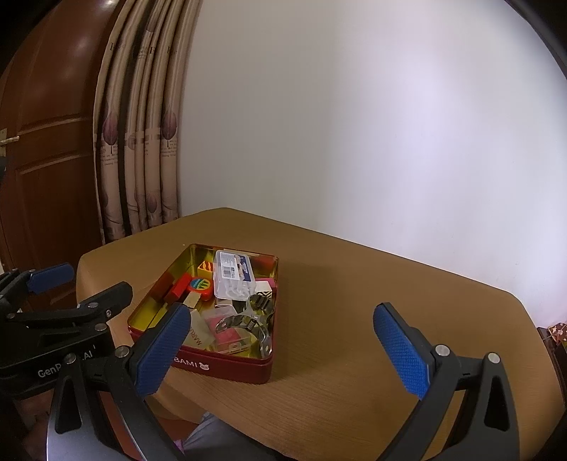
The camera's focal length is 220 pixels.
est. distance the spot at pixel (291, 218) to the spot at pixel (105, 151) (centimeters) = 79.6
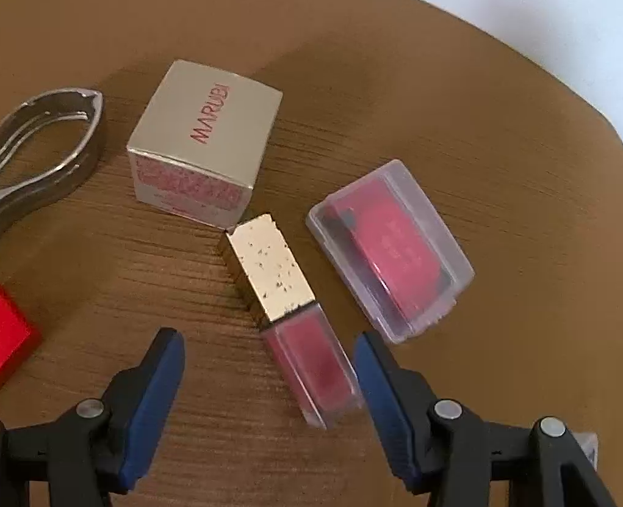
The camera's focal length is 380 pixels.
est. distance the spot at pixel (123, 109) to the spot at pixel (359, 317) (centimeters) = 14.3
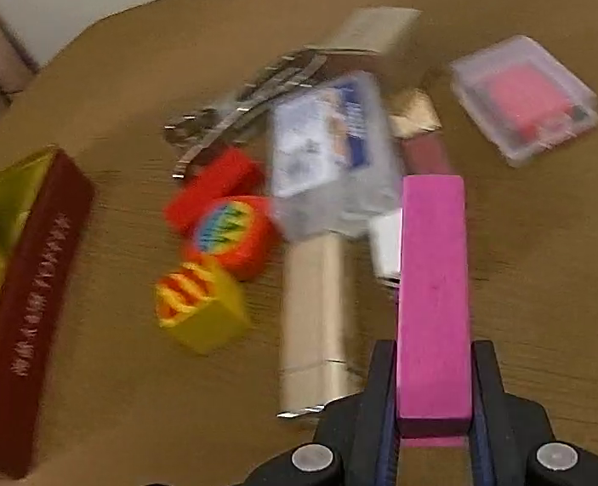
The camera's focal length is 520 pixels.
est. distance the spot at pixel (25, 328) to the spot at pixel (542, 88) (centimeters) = 31.9
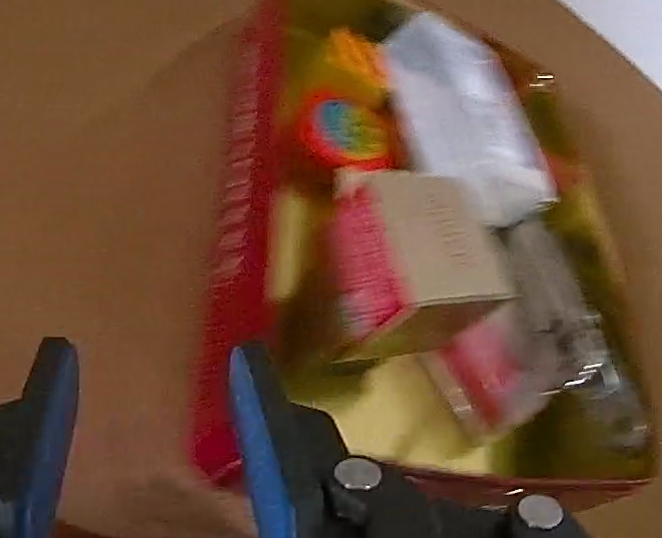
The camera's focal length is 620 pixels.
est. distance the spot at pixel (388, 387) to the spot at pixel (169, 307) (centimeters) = 8.8
